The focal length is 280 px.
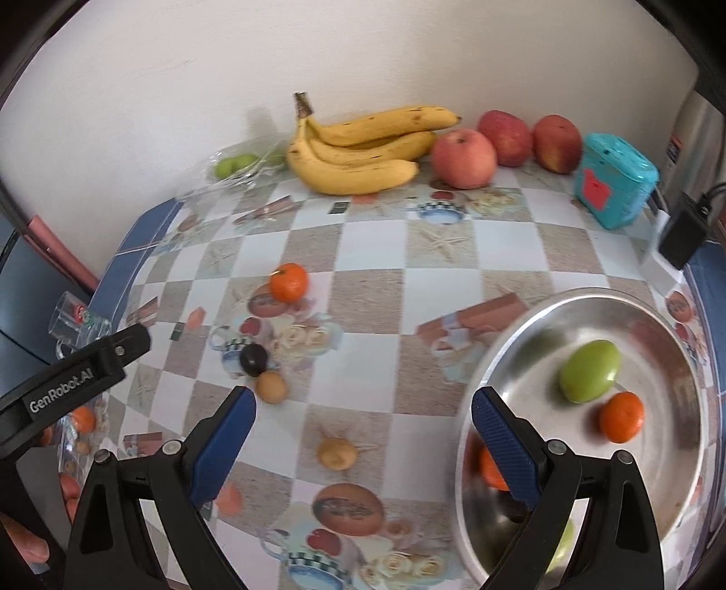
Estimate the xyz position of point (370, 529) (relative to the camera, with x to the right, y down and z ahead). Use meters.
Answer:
(0.006, 0.146, 0.145)

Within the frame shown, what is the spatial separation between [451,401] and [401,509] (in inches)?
3.25

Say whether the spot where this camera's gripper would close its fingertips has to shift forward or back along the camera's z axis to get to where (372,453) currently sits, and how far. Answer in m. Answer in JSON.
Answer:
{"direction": "forward", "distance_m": 0.045}

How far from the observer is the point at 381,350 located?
208 mm

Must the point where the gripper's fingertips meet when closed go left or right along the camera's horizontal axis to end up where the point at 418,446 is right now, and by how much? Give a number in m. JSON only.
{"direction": "right", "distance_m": 0.037}

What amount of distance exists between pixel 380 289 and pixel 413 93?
0.295 m

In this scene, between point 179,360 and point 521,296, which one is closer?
point 521,296

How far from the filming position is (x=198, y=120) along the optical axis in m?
0.349

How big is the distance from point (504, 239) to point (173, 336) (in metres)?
0.372

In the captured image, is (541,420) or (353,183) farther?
(353,183)

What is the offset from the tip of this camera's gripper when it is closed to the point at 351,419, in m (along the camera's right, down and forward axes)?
(-0.008, 0.040, 0.060)

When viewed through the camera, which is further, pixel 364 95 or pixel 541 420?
pixel 364 95

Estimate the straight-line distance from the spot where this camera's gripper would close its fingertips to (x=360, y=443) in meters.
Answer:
0.074

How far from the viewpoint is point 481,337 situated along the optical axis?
193mm

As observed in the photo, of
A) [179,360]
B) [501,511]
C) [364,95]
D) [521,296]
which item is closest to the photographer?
[501,511]

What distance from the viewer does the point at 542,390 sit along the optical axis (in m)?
0.160

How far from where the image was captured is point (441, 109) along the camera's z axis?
255 millimetres

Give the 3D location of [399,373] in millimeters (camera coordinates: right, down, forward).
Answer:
(27, 44, 197)

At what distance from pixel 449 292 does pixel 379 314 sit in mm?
60

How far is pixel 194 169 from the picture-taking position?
44.1 cm

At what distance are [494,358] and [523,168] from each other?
10.69 inches

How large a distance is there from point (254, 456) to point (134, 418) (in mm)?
193

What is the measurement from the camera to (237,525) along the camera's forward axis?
0.159 metres

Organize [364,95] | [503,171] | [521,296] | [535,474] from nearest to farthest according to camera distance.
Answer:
[535,474], [521,296], [503,171], [364,95]

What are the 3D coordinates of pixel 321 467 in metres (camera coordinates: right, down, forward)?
(-0.028, 0.111, 0.176)

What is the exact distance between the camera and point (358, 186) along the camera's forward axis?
0.939 ft

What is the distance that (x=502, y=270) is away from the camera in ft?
0.700
